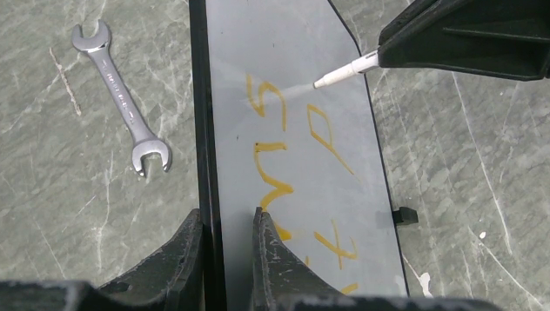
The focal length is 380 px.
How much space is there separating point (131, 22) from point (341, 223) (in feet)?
1.258

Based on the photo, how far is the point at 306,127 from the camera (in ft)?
0.752

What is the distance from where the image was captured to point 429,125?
0.439 m

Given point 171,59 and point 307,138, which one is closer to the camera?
point 307,138

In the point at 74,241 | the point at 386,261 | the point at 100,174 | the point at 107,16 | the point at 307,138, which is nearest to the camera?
the point at 307,138

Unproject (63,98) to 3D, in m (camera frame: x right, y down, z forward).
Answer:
(-0.249, -0.067, 0.430)

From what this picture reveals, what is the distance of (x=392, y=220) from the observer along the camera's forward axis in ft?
1.227

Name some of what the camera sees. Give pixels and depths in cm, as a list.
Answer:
- silver wrench [119, 96]: 43.3 cm
- whiteboard [291, 43]: 24.6 cm

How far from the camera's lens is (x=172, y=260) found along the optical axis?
0.090 metres

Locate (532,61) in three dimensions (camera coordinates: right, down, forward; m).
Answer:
(0.130, -0.047, 0.200)

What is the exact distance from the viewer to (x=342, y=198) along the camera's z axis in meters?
0.252

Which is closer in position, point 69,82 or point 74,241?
point 74,241

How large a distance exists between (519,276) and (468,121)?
17.3cm

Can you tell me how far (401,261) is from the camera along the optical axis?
14.50 inches

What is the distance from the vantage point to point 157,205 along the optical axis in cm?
39.4

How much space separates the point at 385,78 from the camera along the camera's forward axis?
45.7 cm

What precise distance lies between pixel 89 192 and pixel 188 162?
4.44 inches

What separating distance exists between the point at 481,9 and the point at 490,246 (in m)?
0.291
